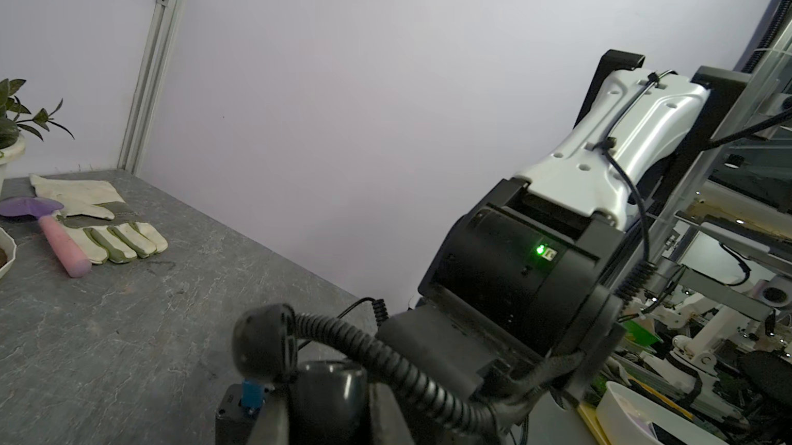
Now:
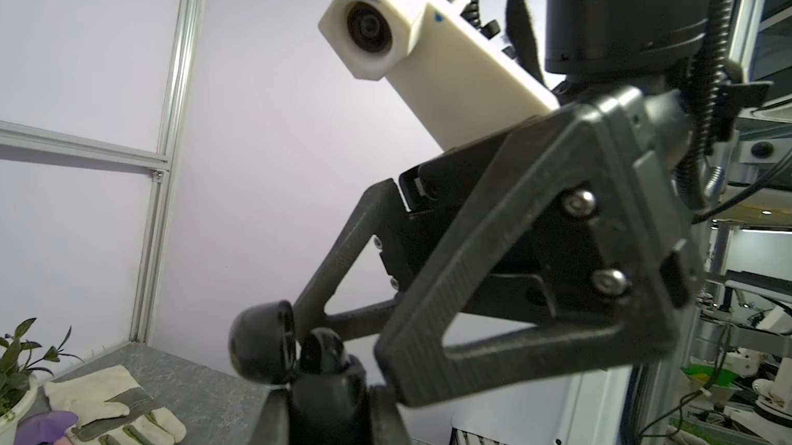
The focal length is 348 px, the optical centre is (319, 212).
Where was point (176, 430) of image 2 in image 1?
[159, 242]
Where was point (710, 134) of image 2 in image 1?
moved
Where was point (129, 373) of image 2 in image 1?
[115, 190]
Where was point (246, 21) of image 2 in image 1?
out of view
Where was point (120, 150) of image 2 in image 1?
out of view
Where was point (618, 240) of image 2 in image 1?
moved
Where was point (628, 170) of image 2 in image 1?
moved
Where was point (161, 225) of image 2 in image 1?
[161, 57]
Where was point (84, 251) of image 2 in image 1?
[77, 55]
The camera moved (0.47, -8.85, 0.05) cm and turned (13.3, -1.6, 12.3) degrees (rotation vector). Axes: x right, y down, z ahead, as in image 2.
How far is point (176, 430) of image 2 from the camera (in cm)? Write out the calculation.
Same point in image 1: (159, 242)
Lens distortion: small, but non-square pixels can throw off triangulation
Estimated depth ≈ 52.4 cm
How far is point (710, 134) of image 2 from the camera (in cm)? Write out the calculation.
Same point in image 1: it moved, so can't triangulate
Estimated depth ≈ 13.6 cm
